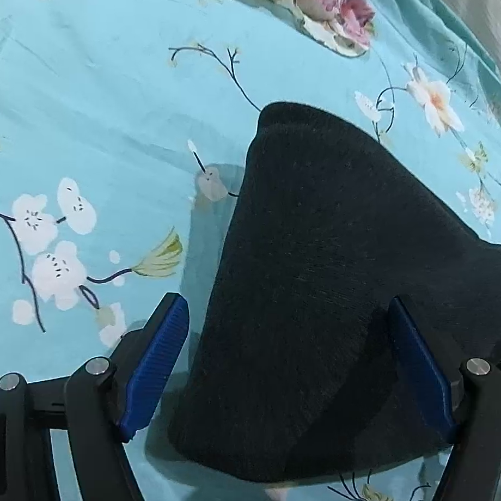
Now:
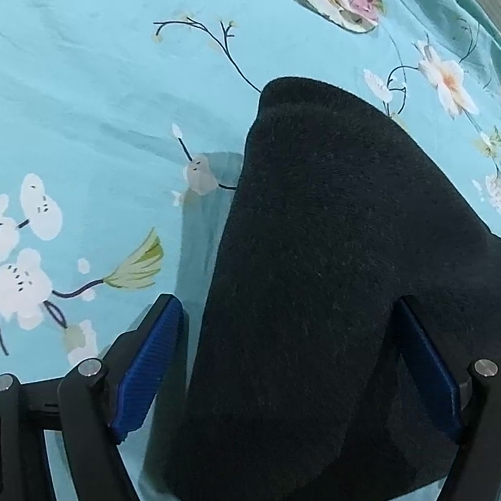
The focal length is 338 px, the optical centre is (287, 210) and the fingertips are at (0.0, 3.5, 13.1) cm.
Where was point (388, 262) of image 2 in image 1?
[376, 266]
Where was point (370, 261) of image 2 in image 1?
[358, 265]
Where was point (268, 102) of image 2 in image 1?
[263, 122]
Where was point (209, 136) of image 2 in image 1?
[218, 150]
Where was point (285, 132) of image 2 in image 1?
[273, 148]
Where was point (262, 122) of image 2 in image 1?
[258, 140]
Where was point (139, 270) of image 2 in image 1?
[162, 262]
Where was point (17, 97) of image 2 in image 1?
[48, 110]
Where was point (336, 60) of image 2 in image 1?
[330, 82]
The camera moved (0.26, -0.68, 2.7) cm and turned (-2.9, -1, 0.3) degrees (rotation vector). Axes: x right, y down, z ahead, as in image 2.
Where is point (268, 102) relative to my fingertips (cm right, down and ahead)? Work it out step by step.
In image 1: (263, 122)
Lens distortion: small
With the camera's turn undone = (263, 122) rotated by (2.9, 1, -0.3) degrees = (268, 104)
Parallax in y = 104 - 102 = 2 px, too small to triangulate
Depth ≈ 12.3 cm
Right of the camera ≈ -0.7 cm
Down from the camera ≈ -4.1 cm
From the fingertips = (right, down, depth) - fingertips = (-0.7, -4.1, 12.3) - (0.0, 3.5, 13.1) = (-0.7, -7.6, -0.8) cm
If I closed now, would that point be between the fingertips? no
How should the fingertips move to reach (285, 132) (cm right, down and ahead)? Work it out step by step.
In image 1: (273, 148)
Lens distortion: small
With the camera's turn undone = (273, 148) rotated by (2.9, 1, -0.3) degrees = (278, 130)
Parallax in x = 278 - 285 = -7 px, too small to triangulate
Depth ≈ 11.4 cm
Right of the camera = (x - centre x) * depth / focal length = (285 - 287) * 11.4 / 338 = -0.1 cm
Down from the camera = (y - centre y) * depth / focal length = (132 - 210) * 11.4 / 338 = -2.6 cm
From the fingertips = (right, down, depth) - fingertips = (-0.1, -2.6, 11.4) - (0.0, 3.5, 13.1) = (-0.1, -6.1, -1.7) cm
If I closed now, would that point be between the fingertips? no
